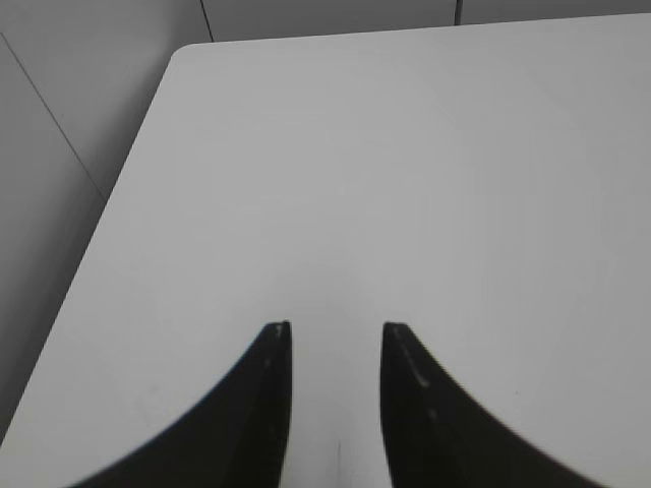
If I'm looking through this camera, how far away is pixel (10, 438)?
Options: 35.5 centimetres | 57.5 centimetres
35.5 centimetres

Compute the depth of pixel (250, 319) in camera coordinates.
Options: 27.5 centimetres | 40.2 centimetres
40.2 centimetres

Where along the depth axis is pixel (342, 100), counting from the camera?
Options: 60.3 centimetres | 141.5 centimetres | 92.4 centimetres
60.3 centimetres

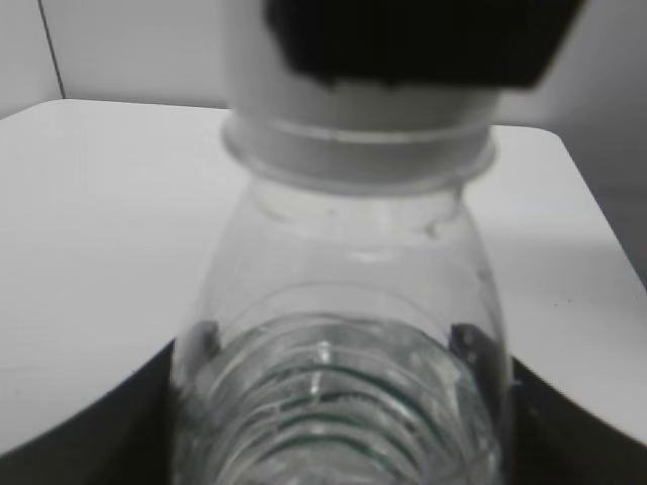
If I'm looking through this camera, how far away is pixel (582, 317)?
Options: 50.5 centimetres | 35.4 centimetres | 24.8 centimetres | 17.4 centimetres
24.8 centimetres

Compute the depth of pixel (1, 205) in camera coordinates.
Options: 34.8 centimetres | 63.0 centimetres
34.8 centimetres

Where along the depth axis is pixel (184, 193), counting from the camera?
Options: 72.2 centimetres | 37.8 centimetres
37.8 centimetres

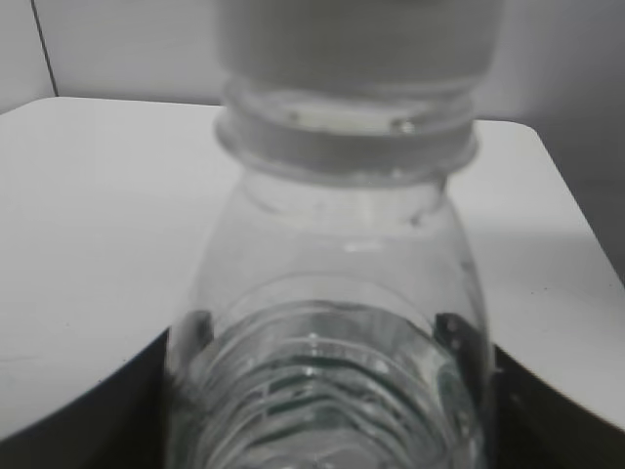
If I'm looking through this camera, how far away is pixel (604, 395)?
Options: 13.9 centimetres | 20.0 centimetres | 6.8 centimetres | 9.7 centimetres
20.0 centimetres

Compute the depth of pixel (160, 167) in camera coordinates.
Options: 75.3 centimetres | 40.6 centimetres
40.6 centimetres

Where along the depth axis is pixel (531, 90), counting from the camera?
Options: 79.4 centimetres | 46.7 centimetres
46.7 centimetres

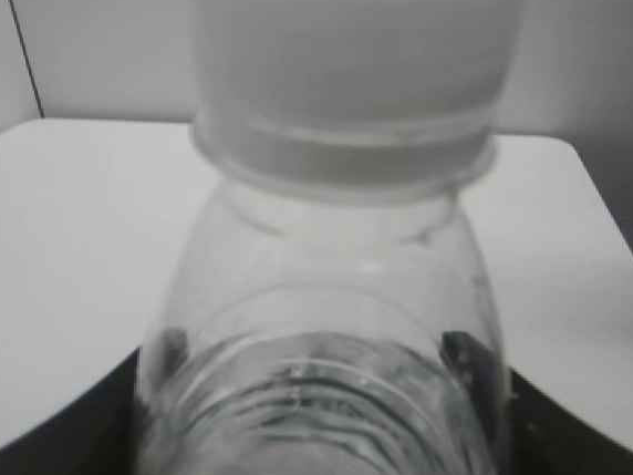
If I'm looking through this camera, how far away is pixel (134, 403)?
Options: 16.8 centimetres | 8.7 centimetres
8.7 centimetres

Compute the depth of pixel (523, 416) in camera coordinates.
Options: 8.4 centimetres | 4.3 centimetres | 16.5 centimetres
8.4 centimetres

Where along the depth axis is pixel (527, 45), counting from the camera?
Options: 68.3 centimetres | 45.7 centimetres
45.7 centimetres

